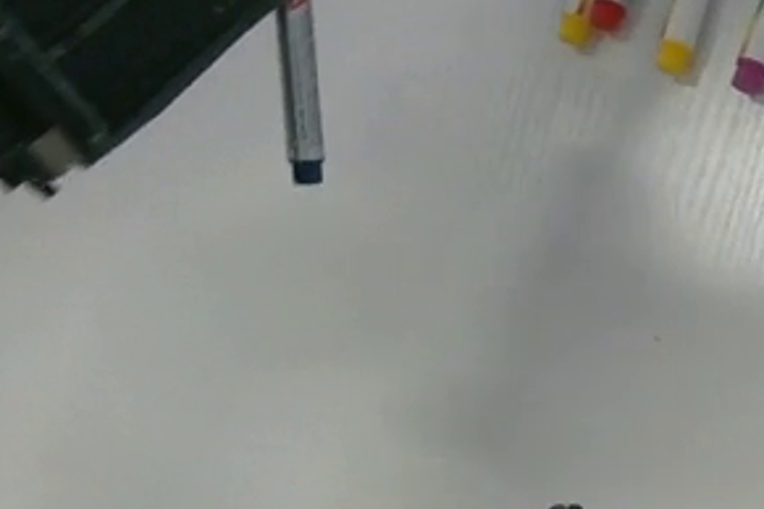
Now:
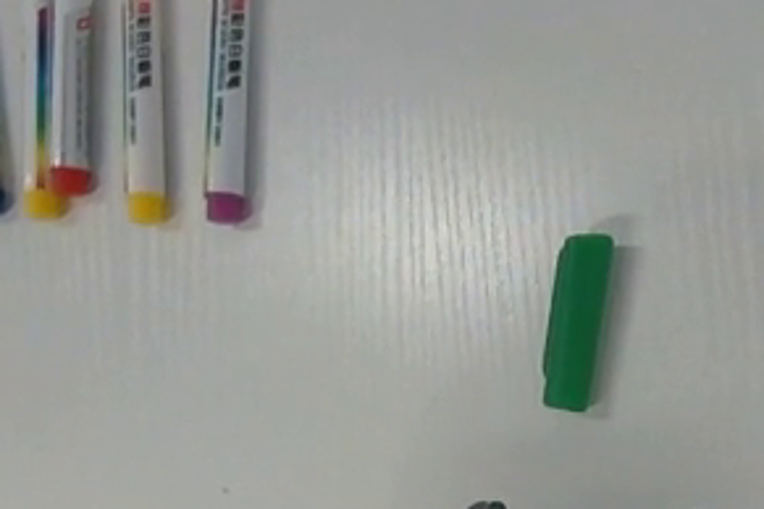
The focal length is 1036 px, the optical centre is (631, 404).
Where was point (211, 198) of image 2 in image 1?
[743, 64]
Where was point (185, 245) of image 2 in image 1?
[700, 103]
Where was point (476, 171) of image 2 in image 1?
out of view
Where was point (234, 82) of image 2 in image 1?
out of view
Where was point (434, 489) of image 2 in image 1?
out of view
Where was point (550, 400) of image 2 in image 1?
out of view
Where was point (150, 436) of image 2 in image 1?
[604, 268]
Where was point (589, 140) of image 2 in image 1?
out of view
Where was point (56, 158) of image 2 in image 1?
out of view
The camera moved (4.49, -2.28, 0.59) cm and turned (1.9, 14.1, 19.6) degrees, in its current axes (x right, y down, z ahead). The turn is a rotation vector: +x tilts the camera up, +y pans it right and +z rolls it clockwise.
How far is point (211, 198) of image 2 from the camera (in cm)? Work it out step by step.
Same point in image 1: (743, 64)
Lens distortion: small
With the camera's turn undone = (743, 64) rotated by (-1.9, -14.1, -19.6) degrees = (376, 121)
Shift in x = 376 - 211 = 165 px
Pixels from centre = 376 - 631 = -255 px
Depth = (focal length * move right - pixels from centre * move ahead) / shift = (1036 * 4.49 - (-255) * 0.59) / 165 = (4651.64 - (-150.45)) / 165 = 4802.09 / 165 = 29.1 cm
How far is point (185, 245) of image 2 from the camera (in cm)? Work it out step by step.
Same point in image 1: (700, 103)
Lens distortion: small
With the camera's turn undone = (700, 103) rotated by (-1.9, -14.1, -19.6) degrees = (346, 170)
Shift in x = 346 - 185 = 161 px
Pixels from centre = 346 - 631 = -285 px
Depth = (focal length * move right - pixels from centre * move ahead) / shift = (1036 * 4.49 - (-285) * 0.59) / 161 = (4651.64 - (-168.15)) / 161 = 4819.79 / 161 = 29.9 cm
